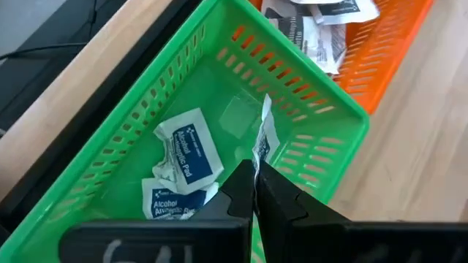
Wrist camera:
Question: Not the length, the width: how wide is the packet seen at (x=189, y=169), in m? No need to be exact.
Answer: About 0.04 meters, judging by the image.

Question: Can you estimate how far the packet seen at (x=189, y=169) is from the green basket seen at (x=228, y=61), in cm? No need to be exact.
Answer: 8 centimeters

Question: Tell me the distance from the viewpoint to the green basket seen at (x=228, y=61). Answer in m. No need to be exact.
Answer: Its depth is about 0.16 meters.

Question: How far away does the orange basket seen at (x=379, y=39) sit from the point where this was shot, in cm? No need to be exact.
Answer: Looks like 17 centimeters.

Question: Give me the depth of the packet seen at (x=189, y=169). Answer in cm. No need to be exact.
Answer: About 15 centimeters.

